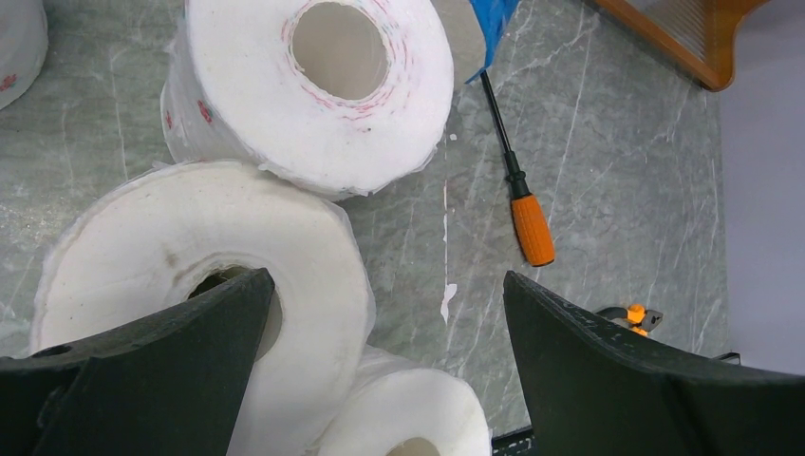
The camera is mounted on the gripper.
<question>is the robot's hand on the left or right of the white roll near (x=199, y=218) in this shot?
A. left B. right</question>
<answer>B.</answer>
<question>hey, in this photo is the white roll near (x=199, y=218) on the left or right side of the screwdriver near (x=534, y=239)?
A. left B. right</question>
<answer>A.</answer>
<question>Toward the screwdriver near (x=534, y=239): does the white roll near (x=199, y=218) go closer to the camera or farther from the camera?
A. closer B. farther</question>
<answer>B.</answer>
